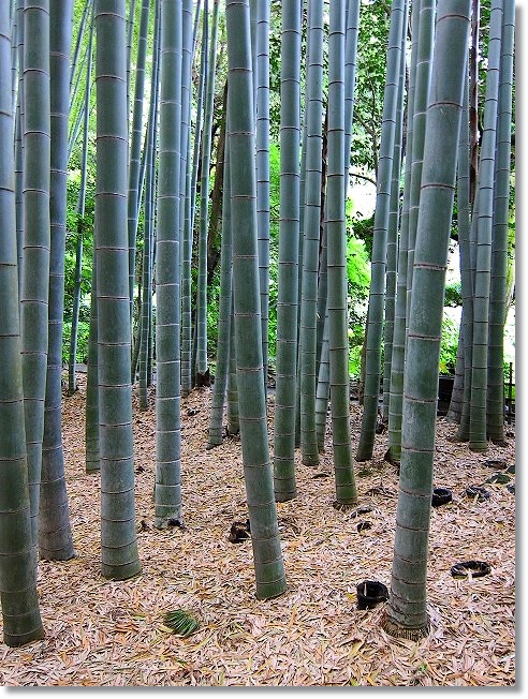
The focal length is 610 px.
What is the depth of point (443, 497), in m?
3.143
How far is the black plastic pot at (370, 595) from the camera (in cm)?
208.0
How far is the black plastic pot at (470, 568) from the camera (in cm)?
227.3
